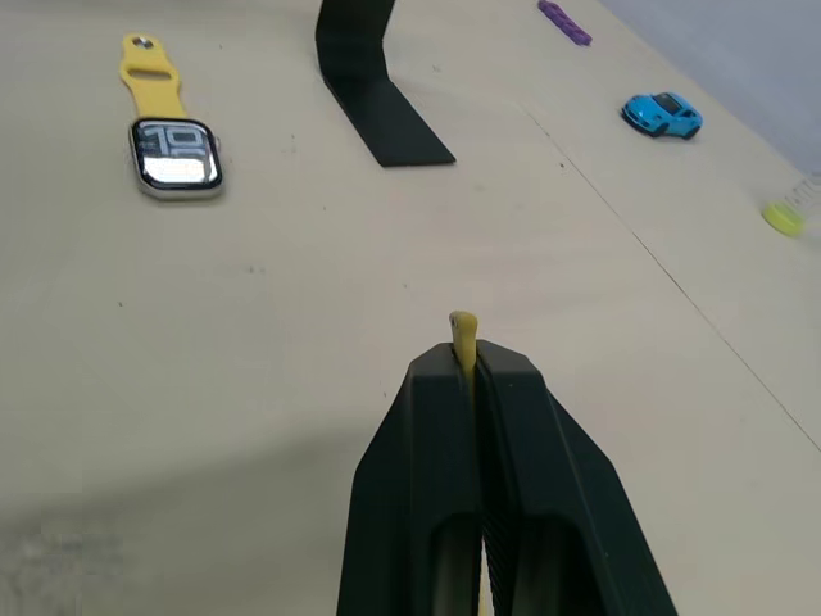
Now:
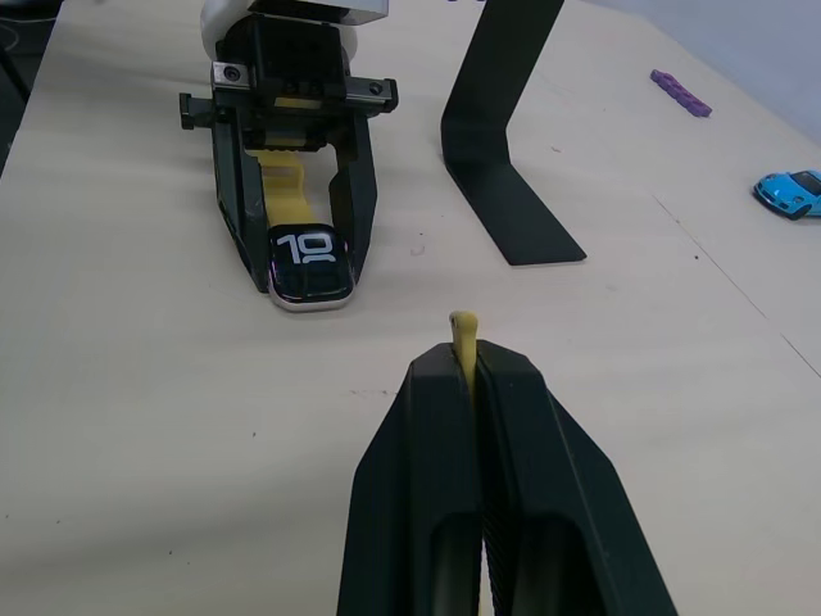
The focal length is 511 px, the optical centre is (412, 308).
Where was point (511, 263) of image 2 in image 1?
[382, 165]
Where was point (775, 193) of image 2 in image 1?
[639, 113]
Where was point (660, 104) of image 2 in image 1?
[543, 32]
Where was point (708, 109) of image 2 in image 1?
[589, 38]
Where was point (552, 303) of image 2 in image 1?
[419, 199]
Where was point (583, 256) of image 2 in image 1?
[452, 160]
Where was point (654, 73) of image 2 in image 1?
[542, 3]
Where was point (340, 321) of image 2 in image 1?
[208, 210]
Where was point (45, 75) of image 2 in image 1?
out of view
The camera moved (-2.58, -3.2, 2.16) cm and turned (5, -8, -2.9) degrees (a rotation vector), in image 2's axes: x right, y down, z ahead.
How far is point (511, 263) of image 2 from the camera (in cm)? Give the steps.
Match in image 1: (382, 165)
Lens distortion: small
Corrected for the turn = (382, 165) rotated by (-5, 8, 2.9) degrees = (459, 212)
Disparity in x = 459 - 511 = -52 px
Pixels from centre = 459 - 412 = 47 px
Depth = (focal length · move right - pixels from centre · move ahead) / disparity = (511 · (-2.58) - 47 · 2.16) / (-52) = (-1318.38 - 101.52) / (-52) = -1419.9 / (-52) = 27.3 cm
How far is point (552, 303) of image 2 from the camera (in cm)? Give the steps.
Match in image 1: (419, 199)
Lens distortion: small
Corrected for the turn = (419, 199) rotated by (-5, 8, 2.9) degrees = (495, 246)
Disparity in x = 495 - 552 = -57 px
Pixels from centre = 495 - 412 = 83 px
Depth = (focal length · move right - pixels from centre · move ahead) / disparity = (511 · (-2.58) - 83 · 2.16) / (-57) = (-1318.38 - 179.28) / (-57) = -1497.66 / (-57) = 26.3 cm
